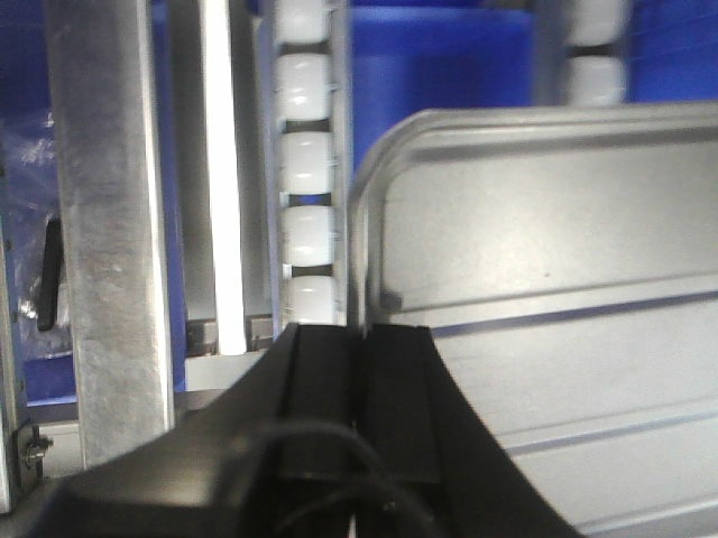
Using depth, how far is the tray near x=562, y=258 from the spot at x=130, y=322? Approx. 17.3 centimeters.
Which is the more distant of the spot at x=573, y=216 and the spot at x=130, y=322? The spot at x=130, y=322.
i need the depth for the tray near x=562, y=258 Approx. 13.2 centimeters.
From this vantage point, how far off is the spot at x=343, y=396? Approx. 8.9 centimeters.
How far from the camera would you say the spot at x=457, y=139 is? Approx. 11.6 centimeters.
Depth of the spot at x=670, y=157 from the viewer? Approx. 13.3 centimeters.
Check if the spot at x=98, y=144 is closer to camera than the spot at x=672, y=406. No.
